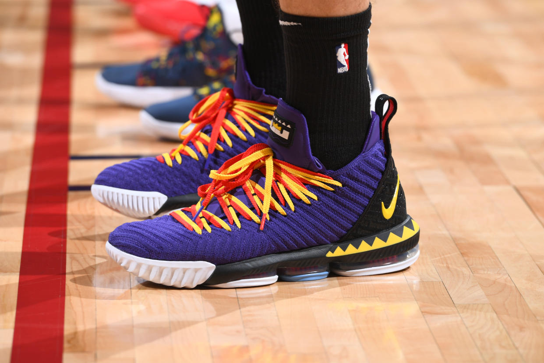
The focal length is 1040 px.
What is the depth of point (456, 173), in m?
1.417
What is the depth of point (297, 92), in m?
1.084
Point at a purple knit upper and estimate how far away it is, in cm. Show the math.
Pixel: (274, 229)
Edges: (116, 247), (381, 175)
Size in pixels = sqrt((381 - 116)**2 + (247 - 175)**2) = 275 px
Real size ~ 29.2 cm
Distance = focal length * real size / size in pixels = 1040 * 29.2 / 275 = 110.4 cm
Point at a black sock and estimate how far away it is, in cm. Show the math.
Pixel: (330, 82)
Edges: (319, 18), (341, 166)
Size in pixels = sqrt((341 - 319)**2 + (166 - 18)**2) = 150 px
Real size ~ 15.5 cm
Distance = focal length * real size / size in pixels = 1040 * 15.5 / 150 = 107.5 cm
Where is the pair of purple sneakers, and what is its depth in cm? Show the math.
Pixel: (258, 200)
Edges: (100, 200), (405, 203)
Size in pixels = sqrt((405 - 100)**2 + (203 - 200)**2) = 305 px
Real size ~ 32.7 cm
Distance = focal length * real size / size in pixels = 1040 * 32.7 / 305 = 111.5 cm
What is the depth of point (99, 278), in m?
1.131
